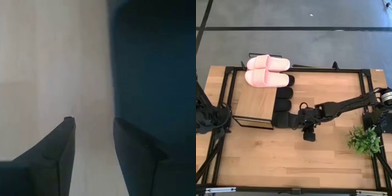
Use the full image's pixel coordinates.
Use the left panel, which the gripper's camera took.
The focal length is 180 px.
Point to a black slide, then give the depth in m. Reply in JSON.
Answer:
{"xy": [167, 71], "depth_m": 0.170}

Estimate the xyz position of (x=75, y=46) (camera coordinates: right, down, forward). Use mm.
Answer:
(-23, -53, 179)

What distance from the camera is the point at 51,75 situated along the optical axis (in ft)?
0.586

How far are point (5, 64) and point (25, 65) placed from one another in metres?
0.024

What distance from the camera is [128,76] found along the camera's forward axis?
0.172 metres

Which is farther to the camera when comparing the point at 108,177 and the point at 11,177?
the point at 108,177

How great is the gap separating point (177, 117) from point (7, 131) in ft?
0.551

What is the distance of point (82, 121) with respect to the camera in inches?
6.86

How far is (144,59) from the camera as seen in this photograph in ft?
0.567

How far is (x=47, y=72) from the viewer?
17.9cm

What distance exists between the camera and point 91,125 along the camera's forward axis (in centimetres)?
17.4

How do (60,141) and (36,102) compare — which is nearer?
(60,141)

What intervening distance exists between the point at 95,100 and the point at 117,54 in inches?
1.94

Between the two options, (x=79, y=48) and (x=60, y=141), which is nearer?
(x=60, y=141)

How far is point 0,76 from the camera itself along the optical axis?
18.1 cm

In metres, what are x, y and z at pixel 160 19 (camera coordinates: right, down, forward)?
(0.058, -0.074, 0.172)

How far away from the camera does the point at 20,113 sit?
17.8cm

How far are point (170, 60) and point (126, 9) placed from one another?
0.214ft
